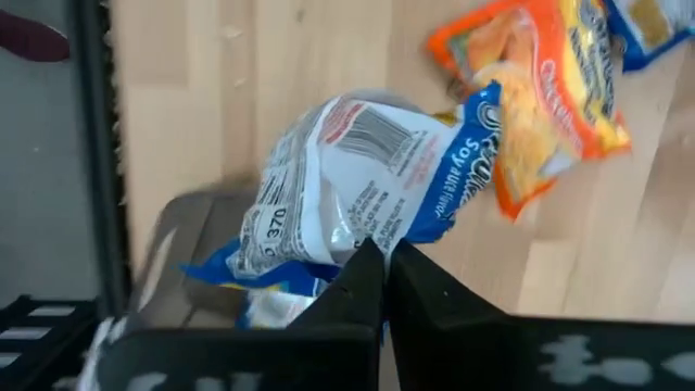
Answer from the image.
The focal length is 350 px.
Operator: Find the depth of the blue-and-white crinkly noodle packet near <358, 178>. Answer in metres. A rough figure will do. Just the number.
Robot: 0.11
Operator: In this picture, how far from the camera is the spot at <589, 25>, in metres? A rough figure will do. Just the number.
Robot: 0.22
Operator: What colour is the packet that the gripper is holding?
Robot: It is blue and white.
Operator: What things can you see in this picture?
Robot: Food packets, a dark gripper, a wooden surface, a grey container
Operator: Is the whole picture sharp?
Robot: No, parts of it are blurry
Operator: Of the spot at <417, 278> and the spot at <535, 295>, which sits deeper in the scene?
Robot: spot at <535, 295>
